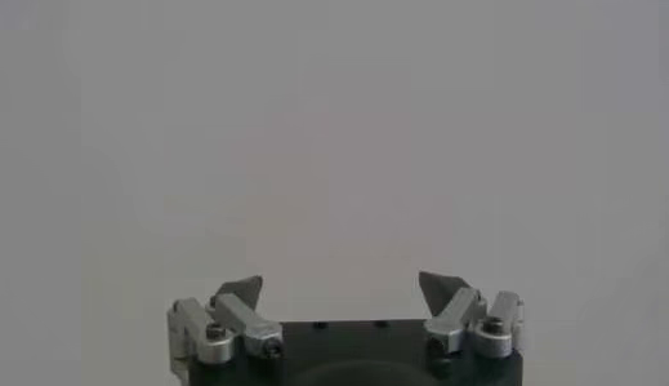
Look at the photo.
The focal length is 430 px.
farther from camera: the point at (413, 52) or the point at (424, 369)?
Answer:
point at (413, 52)
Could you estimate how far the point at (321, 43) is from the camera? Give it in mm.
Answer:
446
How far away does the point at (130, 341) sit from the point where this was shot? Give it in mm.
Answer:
416
